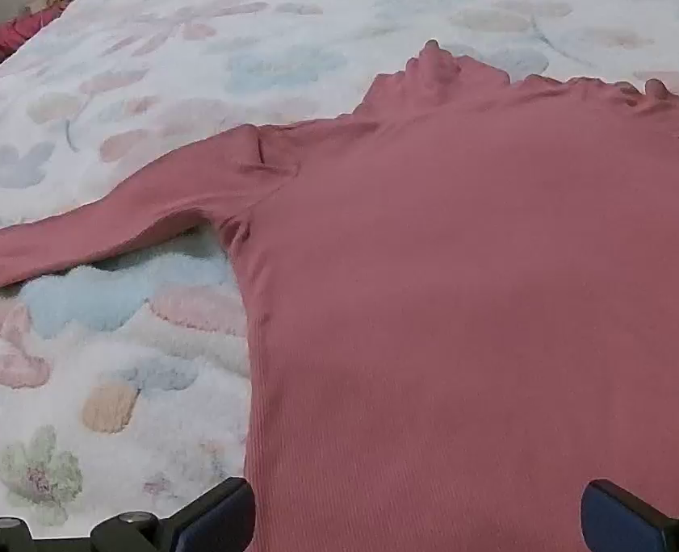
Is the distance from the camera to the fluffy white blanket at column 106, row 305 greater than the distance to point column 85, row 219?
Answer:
no
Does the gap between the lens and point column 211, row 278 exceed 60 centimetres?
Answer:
no
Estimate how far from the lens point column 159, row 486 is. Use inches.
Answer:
about 10.6 inches
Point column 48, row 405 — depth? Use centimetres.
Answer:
about 32.5 centimetres
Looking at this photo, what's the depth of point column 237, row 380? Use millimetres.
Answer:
about 317 millimetres
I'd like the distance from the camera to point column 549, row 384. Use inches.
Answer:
about 10.7 inches
